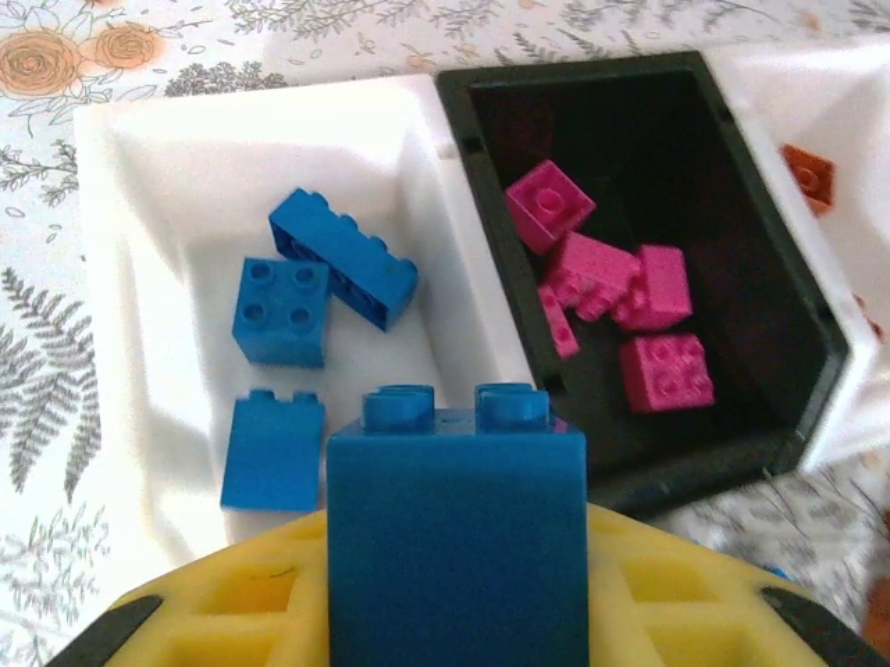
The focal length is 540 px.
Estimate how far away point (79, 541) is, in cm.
20.0
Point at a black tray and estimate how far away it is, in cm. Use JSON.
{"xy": [779, 306], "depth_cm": 20.8}
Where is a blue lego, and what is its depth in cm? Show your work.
Location: (456, 514)
Edge pixels: (328, 527), (587, 524)
Span in pixels = √((587 − 328)² + (527 − 524)²) = 259 px
Actual span ≈ 3.1 cm
Distance from the camera = focal length × actual span / span in pixels = 540 × 3.1 / 259 = 6.5 cm
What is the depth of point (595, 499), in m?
0.193
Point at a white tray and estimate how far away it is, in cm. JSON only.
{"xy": [153, 209], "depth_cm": 19.9}
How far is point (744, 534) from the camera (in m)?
0.247
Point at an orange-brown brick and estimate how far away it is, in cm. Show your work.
Location: (808, 174)
Edge pixels: (802, 148), (831, 205)
Span in pixels = √((831 − 802)² + (205 − 148)²) = 64 px
Actual span ≈ 3.6 cm
Distance from the camera = focal length × actual span / span in pixels = 540 × 3.6 / 64 = 30.4 cm
